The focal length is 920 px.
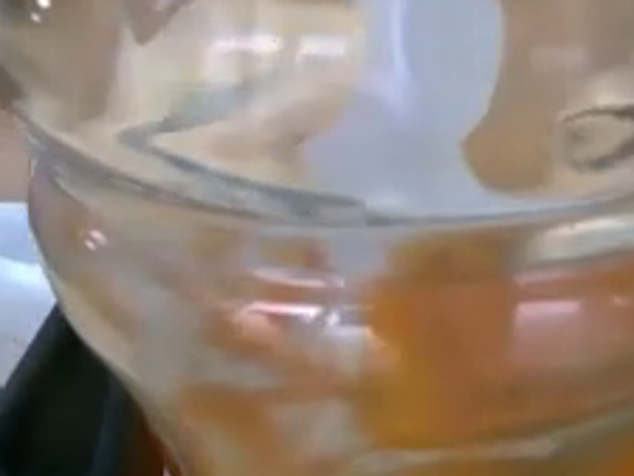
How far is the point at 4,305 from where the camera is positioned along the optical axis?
35.5 cm

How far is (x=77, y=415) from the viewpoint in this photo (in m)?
0.09

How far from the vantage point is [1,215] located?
14.38 inches

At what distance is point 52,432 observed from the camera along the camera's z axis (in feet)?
0.29

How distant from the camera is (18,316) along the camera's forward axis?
36.1 centimetres
